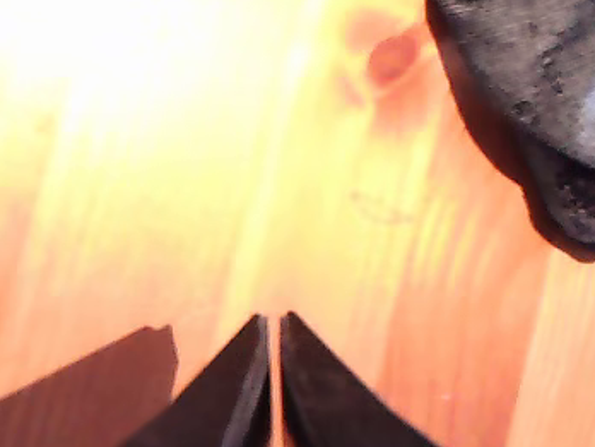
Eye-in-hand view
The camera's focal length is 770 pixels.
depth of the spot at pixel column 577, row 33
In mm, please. About 186mm.
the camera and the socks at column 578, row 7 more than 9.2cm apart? yes
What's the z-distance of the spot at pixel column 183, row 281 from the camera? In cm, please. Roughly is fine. Depth: 17cm.
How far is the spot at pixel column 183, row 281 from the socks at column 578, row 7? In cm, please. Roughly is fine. It comes to 11cm.
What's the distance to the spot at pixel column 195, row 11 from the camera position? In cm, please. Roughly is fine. The depth is 17cm.
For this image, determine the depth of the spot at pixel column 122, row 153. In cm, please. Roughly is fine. I'd estimate 16cm.
